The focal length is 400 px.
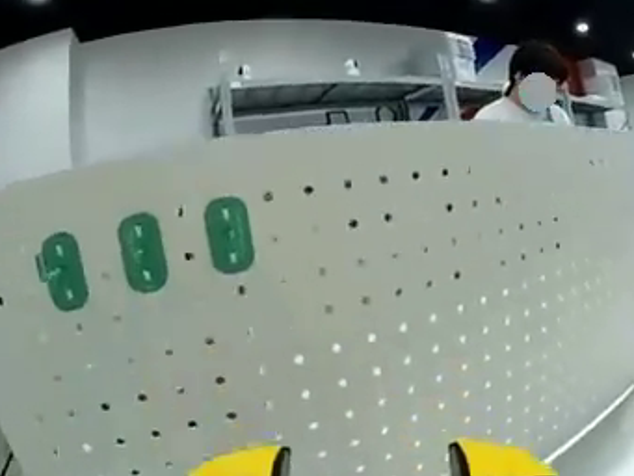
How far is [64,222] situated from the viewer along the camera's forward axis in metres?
0.193

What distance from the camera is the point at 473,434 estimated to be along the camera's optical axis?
29.4 centimetres

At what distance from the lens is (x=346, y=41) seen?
2.919 metres

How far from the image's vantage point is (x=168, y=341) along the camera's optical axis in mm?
215

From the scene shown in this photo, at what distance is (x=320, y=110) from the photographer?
2.824 m

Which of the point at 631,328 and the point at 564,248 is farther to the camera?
the point at 631,328

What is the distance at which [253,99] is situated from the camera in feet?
7.560

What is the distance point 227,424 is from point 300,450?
5.6 cm

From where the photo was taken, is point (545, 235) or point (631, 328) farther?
point (631, 328)

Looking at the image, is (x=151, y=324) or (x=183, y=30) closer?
(x=151, y=324)

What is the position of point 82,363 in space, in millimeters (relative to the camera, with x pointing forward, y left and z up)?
(198, 143, -72)

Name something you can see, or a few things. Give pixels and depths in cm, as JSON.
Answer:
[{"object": "pegboard", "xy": [324, 263], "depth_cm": 24.5}]

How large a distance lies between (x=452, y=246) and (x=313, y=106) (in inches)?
104.07

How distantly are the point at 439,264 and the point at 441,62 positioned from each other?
8.563ft

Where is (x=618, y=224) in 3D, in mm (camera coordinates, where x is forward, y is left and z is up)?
(358, -347, 22)

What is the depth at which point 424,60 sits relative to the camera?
2809mm

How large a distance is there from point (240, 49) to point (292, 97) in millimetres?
669

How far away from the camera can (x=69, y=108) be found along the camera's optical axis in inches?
80.69
